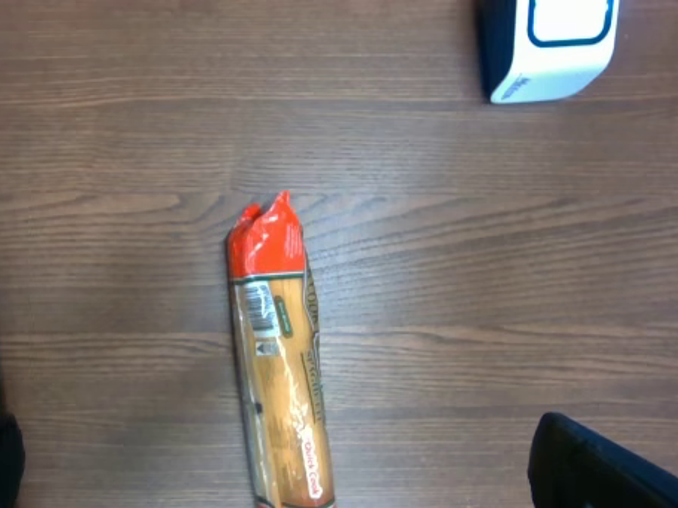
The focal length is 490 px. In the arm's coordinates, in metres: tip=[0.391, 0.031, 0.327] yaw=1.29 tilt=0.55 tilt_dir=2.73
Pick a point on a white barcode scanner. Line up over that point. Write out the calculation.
White barcode scanner: at (549, 37)
Spot straight below the gripper: (239, 343)
Offset right in the image ≈ 0.252 m
Offset up in the image ≈ 0.253 m
Image right, in the arm's axes = (cos(yaw), sin(yaw)) = (cos(1.29), sin(1.29)) = (0.277, 0.961)
Image up, in the arm's axes = (-sin(yaw), cos(yaw)) = (-0.961, 0.277)
Move = offset right × image right + offset up × image up = 0.252 × (0.277, 0.961) + 0.253 × (-0.961, 0.277) = (-0.173, 0.312) m
Target = tip + move = (0.391, 0.031) + (-0.173, 0.312) = (0.218, 0.343) m
Distance to move = √((-0.173)² + 0.312²) = 0.357 m
Lined up to begin with (within 0.02 m)? 0.357 ≥ 0.02, so no
